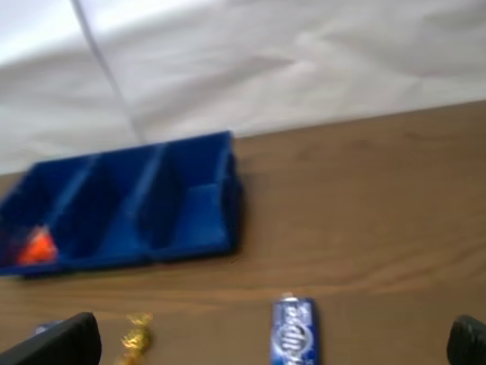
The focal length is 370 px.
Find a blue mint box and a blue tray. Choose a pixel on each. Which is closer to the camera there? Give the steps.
Blue mint box: at (295, 331), depth ≈ 31.4 cm
Blue tray: at (135, 204), depth ≈ 40.0 cm
Comparison: 31.4 < 40.0
Answer: blue mint box
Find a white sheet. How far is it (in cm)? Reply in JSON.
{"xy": [245, 63], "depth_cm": 54.7}
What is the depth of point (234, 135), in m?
0.634
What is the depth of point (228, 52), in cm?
53.5
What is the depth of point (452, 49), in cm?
53.8
